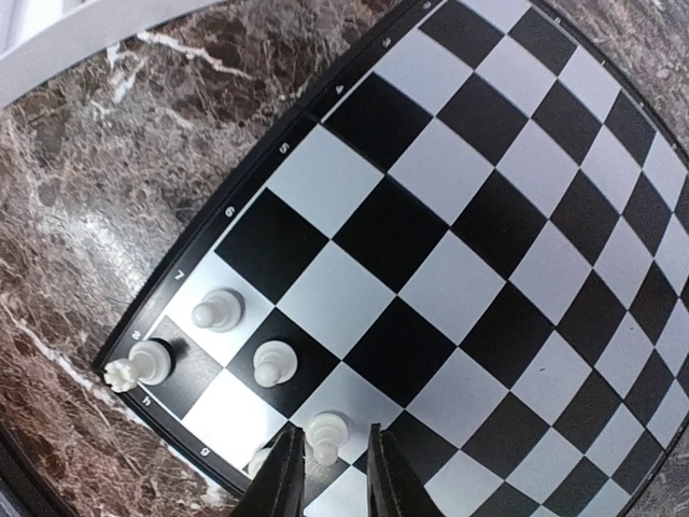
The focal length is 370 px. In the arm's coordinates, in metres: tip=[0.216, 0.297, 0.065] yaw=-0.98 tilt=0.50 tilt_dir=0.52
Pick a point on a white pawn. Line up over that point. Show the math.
White pawn: at (325, 444)
Going straight down, the gripper lands at: (332, 402)
Gap right in the image ≈ -0.003 m
Gap up in the image ≈ -0.014 m
Image right, in the arm's axes = (cos(yaw), sin(yaw)) = (cos(-0.98), sin(-0.98)) = (0.557, -0.830)
Image up, in the arm's axes = (-sin(yaw), cos(yaw)) = (0.830, 0.557)
Move = gap right × image right + gap up × image up = -0.003 × (0.557, -0.830) + (-0.014) × (0.830, 0.557) = (-0.013, -0.005) m
Goal = tip + move = (0.216, 0.297) + (-0.013, -0.005) = (0.203, 0.292) m
Length of the move = √((-0.013)² + (-0.005)²) = 0.014 m
Lined up already (within 0.02 m)? 0.014 < 0.02, so yes
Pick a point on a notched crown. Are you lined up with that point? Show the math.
Notched crown: at (121, 375)
Going straight down, the gripper lands at: (332, 402)
Gap right in the image ≈ -0.072 m
Gap up in the image ≈ 0.013 m
Image right, in the arm's axes = (cos(yaw), sin(yaw)) = (cos(-0.98), sin(-0.98)) = (0.557, -0.830)
Image up, in the arm's axes = (-sin(yaw), cos(yaw)) = (0.830, 0.557)
Move = gap right × image right + gap up × image up = -0.072 × (0.557, -0.830) + 0.013 × (0.830, 0.557) = (-0.029, 0.067) m
Goal = tip + move = (0.216, 0.297) + (-0.029, 0.067) = (0.187, 0.364) m
Length of the move = √((-0.029)² + 0.067²) = 0.073 m
Lined up (within 0.02 m)? 0.073 ≥ 0.02, so no
